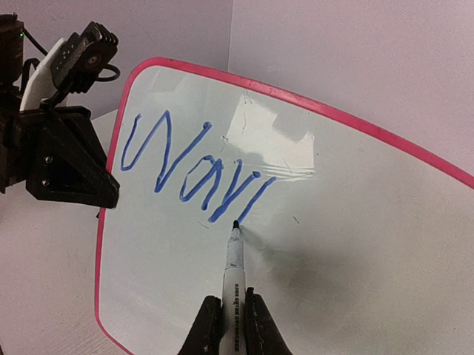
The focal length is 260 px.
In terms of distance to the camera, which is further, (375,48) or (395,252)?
(375,48)

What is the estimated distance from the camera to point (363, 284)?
120 mm

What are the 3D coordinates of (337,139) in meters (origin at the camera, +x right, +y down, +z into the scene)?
(0.052, -0.019, 0.116)

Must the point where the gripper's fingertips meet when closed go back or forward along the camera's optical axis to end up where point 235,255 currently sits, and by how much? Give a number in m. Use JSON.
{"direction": "forward", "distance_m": 0.023}

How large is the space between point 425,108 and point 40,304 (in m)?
0.692

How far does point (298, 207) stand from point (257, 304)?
2.37 inches

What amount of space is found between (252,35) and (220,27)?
97 mm

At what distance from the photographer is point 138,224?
0.170 metres

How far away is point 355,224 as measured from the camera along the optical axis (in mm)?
118

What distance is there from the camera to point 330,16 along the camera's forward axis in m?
0.426

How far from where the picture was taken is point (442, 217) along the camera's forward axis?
0.326 feet

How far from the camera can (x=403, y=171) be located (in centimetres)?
10.6

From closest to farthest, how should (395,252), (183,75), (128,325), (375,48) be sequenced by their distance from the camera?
(395,252) < (183,75) < (128,325) < (375,48)

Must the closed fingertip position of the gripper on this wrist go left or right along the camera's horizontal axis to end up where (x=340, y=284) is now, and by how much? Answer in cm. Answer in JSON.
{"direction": "right", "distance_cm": 5.8}

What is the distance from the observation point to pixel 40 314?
234mm

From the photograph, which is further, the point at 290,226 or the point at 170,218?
the point at 170,218

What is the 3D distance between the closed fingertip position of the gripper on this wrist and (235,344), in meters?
0.025

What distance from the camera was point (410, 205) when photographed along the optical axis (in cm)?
10.6

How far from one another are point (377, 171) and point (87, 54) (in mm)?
191

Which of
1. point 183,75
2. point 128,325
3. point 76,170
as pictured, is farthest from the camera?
point 128,325

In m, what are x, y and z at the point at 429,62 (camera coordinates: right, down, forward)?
(0.348, -0.202, 0.322)

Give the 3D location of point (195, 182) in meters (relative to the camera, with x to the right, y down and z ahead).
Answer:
(-0.021, 0.003, 0.148)

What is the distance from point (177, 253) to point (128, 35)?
0.518 m

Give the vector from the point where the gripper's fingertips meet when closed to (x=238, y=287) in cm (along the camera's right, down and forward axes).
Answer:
(0.1, -0.6, 0.4)

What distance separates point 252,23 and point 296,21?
0.138 m

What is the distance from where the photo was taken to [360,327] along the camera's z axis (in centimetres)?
12.3

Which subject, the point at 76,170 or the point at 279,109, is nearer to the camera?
the point at 279,109
